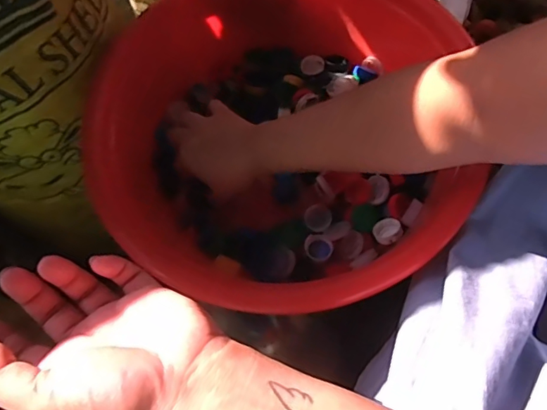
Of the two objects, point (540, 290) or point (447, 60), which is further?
point (540, 290)

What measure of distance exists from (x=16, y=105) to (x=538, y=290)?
50.6 cm

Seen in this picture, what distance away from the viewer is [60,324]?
283mm

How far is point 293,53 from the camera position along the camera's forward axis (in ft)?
2.051

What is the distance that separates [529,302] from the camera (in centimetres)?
38.5

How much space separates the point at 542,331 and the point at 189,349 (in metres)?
0.336

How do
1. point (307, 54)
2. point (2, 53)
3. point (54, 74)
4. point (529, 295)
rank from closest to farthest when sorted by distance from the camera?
point (529, 295)
point (2, 53)
point (54, 74)
point (307, 54)

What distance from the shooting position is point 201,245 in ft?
1.792

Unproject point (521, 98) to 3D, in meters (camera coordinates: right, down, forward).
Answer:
(0.154, -0.066, 0.290)

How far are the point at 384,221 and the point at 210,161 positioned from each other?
19.6 centimetres

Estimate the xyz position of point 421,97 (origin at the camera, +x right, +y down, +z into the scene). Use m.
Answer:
(0.106, -0.077, 0.337)

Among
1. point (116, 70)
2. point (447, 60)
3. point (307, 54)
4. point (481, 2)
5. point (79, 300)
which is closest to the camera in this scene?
point (79, 300)

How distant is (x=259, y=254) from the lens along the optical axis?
54.3cm

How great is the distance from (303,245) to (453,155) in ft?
0.774

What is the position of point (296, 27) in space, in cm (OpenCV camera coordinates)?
(2.9, -22.3, 59.8)

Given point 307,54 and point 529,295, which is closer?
point 529,295

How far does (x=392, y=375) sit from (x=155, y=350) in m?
0.197

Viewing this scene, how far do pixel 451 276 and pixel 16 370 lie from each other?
303mm

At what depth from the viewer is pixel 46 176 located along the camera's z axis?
0.569 meters

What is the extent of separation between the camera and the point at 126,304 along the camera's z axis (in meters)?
0.278

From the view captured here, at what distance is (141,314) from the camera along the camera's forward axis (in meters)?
0.266

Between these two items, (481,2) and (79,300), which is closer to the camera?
(79,300)

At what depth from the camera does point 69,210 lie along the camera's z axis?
0.634 metres
